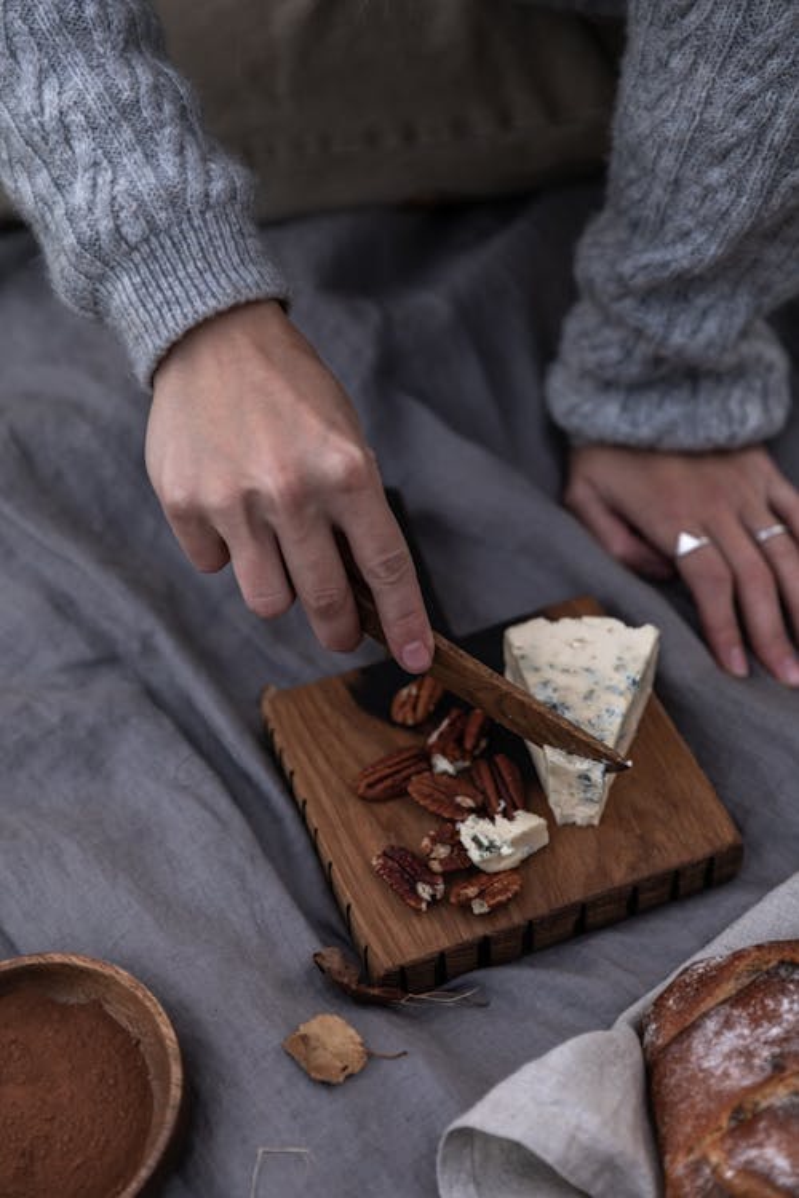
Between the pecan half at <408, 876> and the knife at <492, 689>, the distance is 7.8 cm.
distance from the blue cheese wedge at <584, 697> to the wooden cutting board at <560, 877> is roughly 7.8 cm
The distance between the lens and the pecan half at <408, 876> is 77.6 cm.
